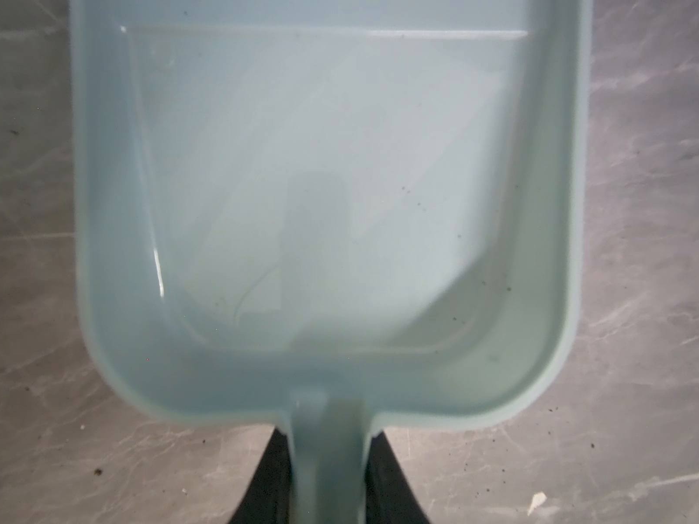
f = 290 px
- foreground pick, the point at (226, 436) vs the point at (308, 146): point at (308, 146)
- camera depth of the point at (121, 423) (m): 0.12
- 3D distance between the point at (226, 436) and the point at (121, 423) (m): 0.05
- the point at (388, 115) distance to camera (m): 0.11
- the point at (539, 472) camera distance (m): 0.16
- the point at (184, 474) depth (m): 0.13
